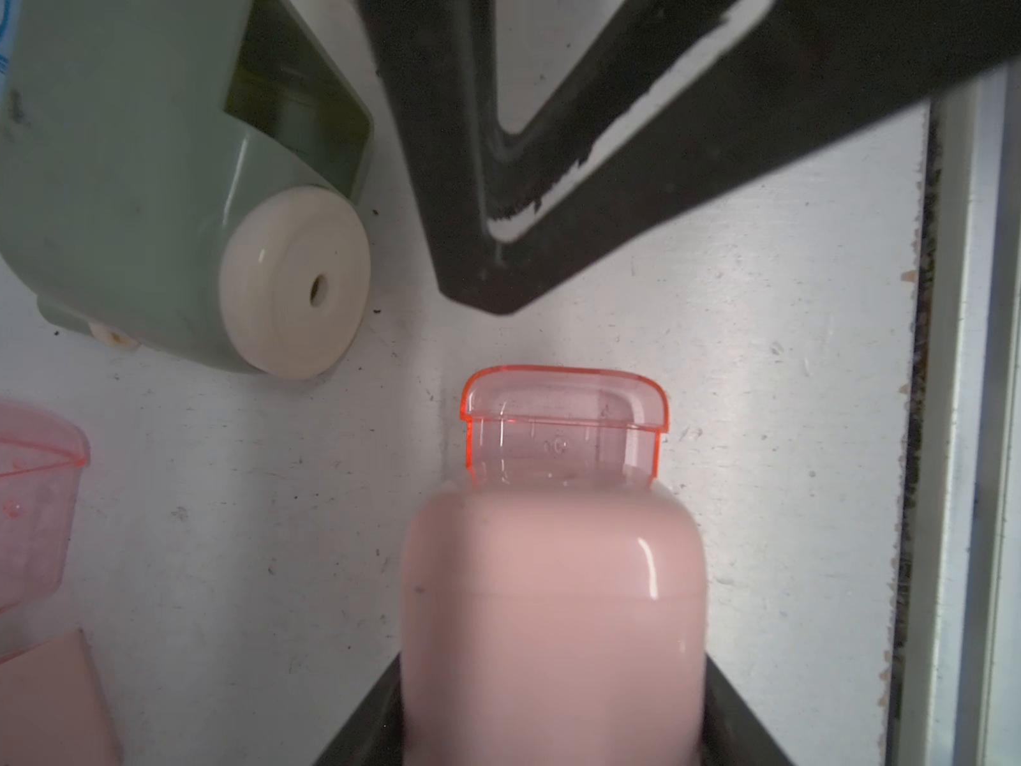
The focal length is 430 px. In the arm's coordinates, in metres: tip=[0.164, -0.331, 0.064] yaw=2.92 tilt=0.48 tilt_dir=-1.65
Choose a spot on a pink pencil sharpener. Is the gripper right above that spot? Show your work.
Pink pencil sharpener: at (554, 597)
Where the gripper would land: (531, 654)
Gap right in the picture ≈ 0.005 m
Gap up in the picture ≈ 0.022 m
Picture right, in the arm's axes = (cos(yaw), sin(yaw)) = (cos(2.92), sin(2.92)) = (-0.976, 0.220)
Picture up, in the arm's axes = (-sin(yaw), cos(yaw)) = (-0.220, -0.976)
Move = gap right * picture right + gap up * picture up = 0.005 * (-0.976, 0.220) + 0.022 * (-0.220, -0.976) = (-0.010, -0.020) m
Target = tip + move = (0.164, -0.331) + (-0.010, -0.020) = (0.154, -0.351) m
Distance to move = sqrt((-0.010)^2 + (-0.020)^2) = 0.022 m
Lined up (within 0.02 m)? 0.022 >= 0.02, so no
